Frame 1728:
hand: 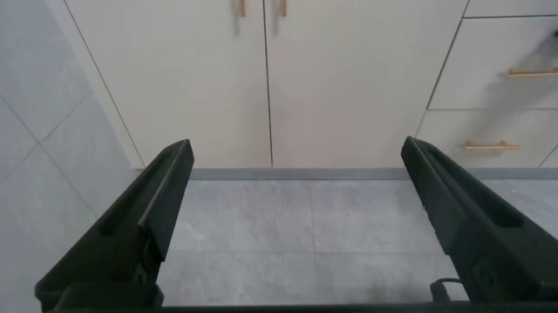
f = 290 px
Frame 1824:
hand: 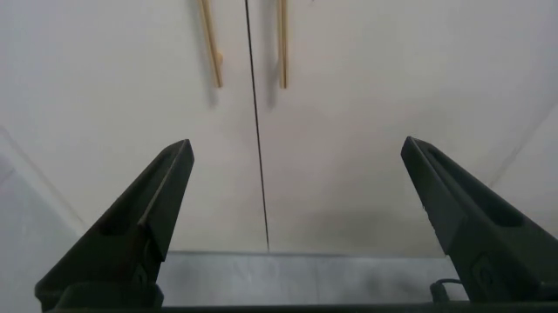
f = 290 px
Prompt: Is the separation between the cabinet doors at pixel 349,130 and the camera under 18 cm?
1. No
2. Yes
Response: 1

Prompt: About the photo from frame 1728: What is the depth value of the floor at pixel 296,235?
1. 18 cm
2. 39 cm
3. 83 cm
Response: 3

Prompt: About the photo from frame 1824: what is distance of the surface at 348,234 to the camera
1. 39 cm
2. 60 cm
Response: 2

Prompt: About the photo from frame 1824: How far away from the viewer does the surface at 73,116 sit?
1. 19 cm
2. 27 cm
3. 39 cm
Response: 3

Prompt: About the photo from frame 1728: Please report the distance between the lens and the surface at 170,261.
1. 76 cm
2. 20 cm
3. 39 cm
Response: 1

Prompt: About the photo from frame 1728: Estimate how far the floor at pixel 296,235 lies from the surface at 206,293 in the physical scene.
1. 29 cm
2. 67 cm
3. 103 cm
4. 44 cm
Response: 1

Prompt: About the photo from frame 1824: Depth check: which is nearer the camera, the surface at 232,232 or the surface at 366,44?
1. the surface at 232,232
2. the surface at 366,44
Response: 2

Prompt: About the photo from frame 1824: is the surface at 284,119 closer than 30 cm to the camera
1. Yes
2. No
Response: 2

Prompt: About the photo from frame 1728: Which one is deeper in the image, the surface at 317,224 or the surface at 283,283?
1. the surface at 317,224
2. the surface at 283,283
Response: 1

